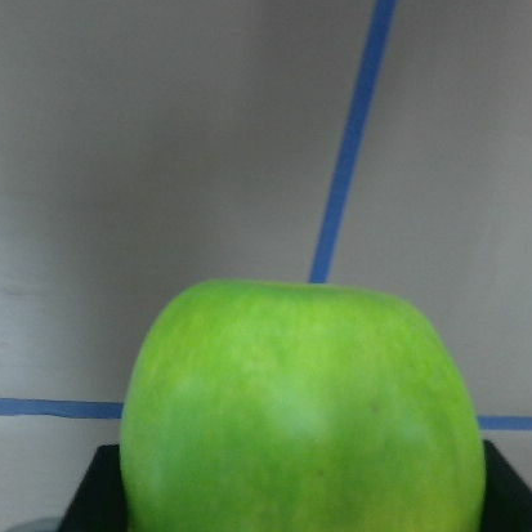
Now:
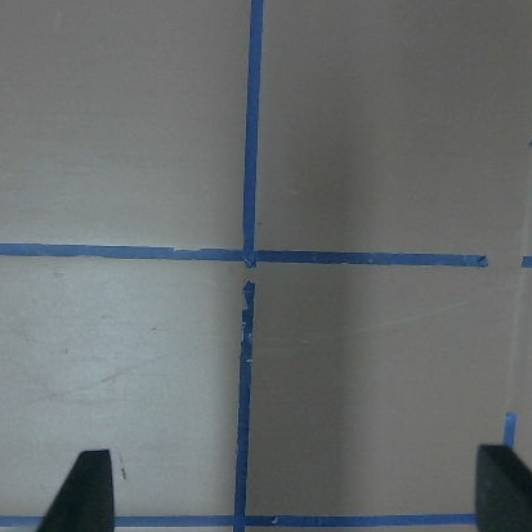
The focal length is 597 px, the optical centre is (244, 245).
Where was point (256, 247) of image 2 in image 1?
hidden
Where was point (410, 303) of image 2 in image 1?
hidden
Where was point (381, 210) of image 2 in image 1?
[489, 359]
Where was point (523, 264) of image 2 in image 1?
out of view
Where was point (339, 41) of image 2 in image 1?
[485, 115]
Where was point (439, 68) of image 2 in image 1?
out of view
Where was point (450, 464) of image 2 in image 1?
out of view
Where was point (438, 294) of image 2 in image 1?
out of view
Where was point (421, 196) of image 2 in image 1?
out of view
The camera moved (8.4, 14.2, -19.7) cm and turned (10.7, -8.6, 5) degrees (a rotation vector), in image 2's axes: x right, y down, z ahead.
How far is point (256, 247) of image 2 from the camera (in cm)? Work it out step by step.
Match in image 1: hidden, so can't triangulate
Depth by eye ≈ 50.2 cm
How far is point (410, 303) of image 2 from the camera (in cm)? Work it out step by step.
Match in image 1: hidden, so can't triangulate
Depth by eye ≈ 51.5 cm
